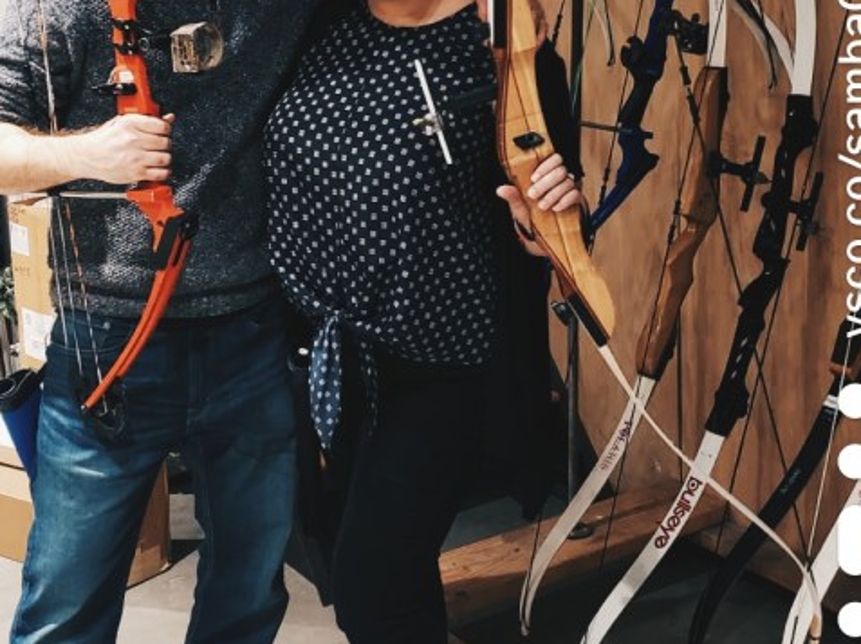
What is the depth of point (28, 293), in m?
2.920
